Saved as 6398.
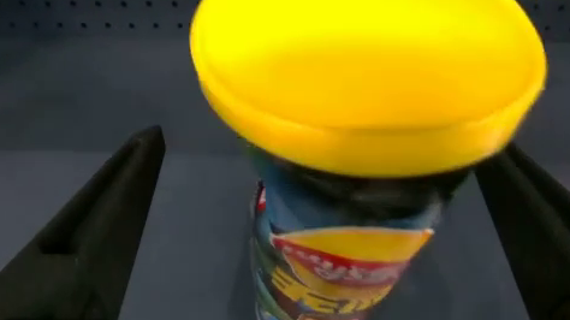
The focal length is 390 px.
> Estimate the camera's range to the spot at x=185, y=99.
Approximately 35.2cm
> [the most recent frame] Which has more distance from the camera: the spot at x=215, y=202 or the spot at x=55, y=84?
The spot at x=55, y=84
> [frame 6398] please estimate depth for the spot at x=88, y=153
Approximately 31.4cm
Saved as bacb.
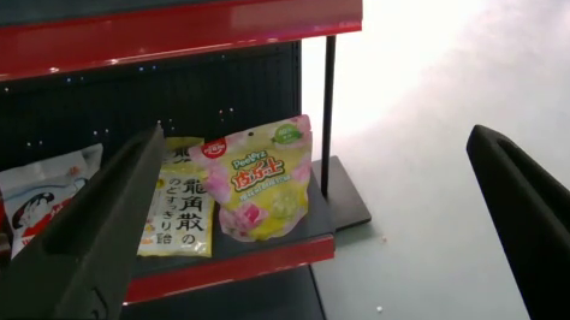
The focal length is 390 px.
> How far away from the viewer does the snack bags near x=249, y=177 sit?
Approximately 58.2cm
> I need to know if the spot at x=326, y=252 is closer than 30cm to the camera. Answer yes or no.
No
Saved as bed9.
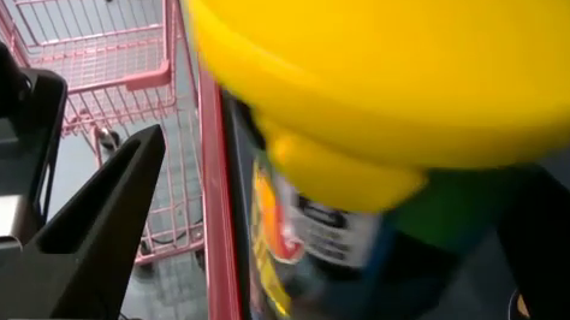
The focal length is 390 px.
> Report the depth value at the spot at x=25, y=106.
Approximately 50.4cm
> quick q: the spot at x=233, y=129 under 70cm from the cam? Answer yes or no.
Yes
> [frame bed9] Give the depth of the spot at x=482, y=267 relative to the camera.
Approximately 25.2cm
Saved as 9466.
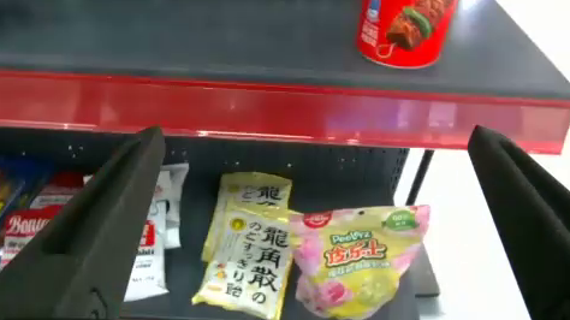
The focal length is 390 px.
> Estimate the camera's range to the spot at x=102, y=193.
Approximately 9.5cm
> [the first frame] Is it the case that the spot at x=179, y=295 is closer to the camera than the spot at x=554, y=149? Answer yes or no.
Yes
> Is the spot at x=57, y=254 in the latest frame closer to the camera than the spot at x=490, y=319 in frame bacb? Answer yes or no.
Yes
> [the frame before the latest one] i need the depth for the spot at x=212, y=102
Approximately 34.6cm
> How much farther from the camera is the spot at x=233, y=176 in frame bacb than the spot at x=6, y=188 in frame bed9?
13.3cm
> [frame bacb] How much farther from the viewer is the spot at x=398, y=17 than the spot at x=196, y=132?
Approximately 145.8cm
